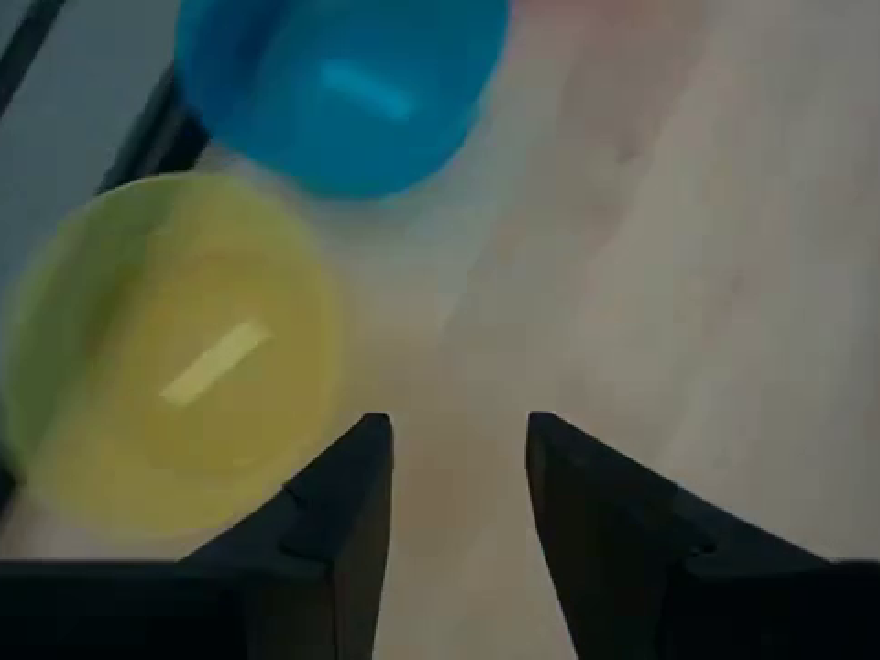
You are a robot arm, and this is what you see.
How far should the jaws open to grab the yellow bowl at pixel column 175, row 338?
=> Approximately 109 millimeters.
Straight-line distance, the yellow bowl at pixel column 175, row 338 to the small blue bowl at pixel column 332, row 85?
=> Somewhere around 116 millimeters.
